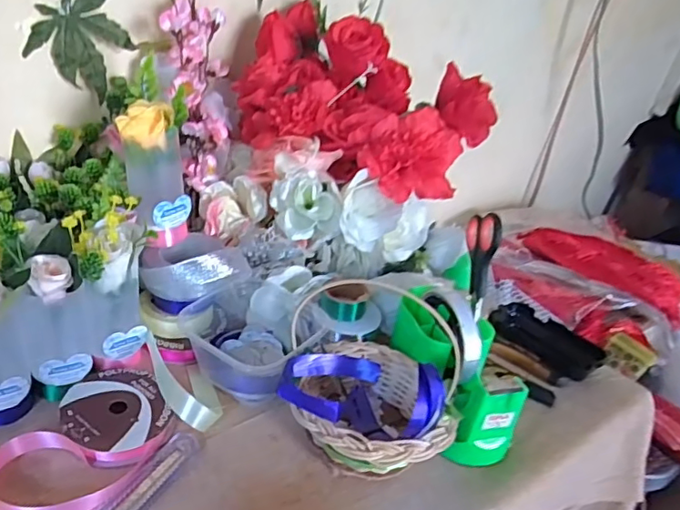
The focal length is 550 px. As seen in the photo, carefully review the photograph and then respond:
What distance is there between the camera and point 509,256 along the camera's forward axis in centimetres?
105.5

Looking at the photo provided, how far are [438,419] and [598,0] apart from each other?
1.04m

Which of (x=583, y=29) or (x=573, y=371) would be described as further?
(x=583, y=29)

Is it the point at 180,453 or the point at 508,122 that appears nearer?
the point at 180,453

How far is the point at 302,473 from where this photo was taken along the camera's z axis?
43.6 centimetres

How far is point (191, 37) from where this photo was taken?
1.873 feet

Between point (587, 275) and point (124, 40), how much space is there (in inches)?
33.68

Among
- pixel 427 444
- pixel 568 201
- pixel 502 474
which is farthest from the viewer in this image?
pixel 568 201

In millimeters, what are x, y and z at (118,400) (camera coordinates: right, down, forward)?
(-192, 126, 450)

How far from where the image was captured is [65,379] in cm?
44.9

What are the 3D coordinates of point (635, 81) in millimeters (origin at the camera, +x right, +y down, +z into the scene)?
(756, -450, 1640)

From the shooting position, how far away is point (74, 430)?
41.1cm

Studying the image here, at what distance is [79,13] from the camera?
0.53 metres

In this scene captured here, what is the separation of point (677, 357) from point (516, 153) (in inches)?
20.96

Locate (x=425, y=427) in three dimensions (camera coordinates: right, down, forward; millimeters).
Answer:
(60, 128, 419)

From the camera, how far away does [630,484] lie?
575 mm

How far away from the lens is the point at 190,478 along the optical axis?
41.5 centimetres

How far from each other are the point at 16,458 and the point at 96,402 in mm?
76

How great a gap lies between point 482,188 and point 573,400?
30.86 inches

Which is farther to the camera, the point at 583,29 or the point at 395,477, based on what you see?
the point at 583,29

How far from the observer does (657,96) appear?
163.1cm

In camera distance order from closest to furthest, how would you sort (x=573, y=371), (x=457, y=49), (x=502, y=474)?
(x=502, y=474) < (x=573, y=371) < (x=457, y=49)

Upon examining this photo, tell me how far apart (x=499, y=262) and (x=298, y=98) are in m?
0.58
